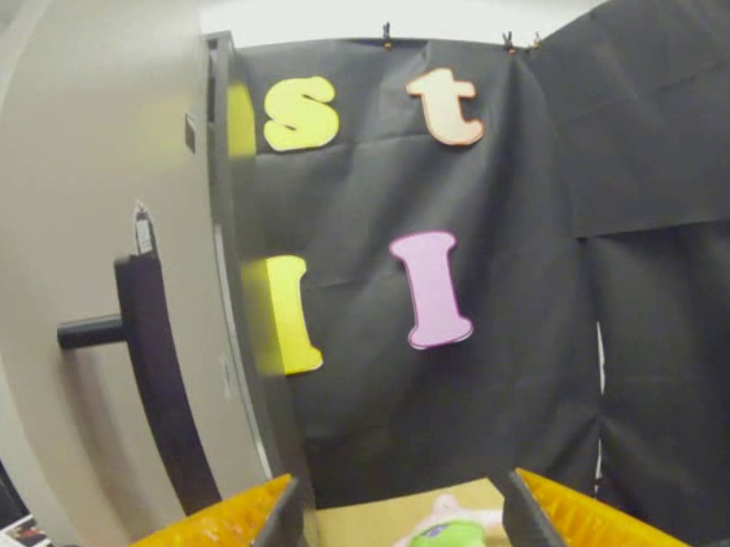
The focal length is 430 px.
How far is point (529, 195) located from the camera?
2.959ft

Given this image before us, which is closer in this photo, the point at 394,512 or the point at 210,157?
the point at 210,157

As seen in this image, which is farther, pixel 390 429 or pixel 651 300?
pixel 390 429

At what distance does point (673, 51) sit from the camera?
21.00 inches

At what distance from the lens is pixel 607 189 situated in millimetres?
789

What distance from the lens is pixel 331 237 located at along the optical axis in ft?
3.011

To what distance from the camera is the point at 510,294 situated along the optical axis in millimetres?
892

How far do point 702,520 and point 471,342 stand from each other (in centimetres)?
74.1

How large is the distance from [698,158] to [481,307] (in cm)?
59.2

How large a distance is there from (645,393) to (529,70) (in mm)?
957

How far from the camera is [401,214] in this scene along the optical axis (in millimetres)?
919

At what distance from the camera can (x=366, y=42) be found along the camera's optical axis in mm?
954

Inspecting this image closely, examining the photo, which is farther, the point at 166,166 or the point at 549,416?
the point at 549,416

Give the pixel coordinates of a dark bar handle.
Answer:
(149, 376)

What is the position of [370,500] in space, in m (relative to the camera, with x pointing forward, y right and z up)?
(0.872, 0.005, -0.622)

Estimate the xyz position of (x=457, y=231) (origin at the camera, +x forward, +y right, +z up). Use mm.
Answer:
(904, 202, 108)

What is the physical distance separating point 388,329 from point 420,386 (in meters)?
0.163

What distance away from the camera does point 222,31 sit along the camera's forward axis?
428mm
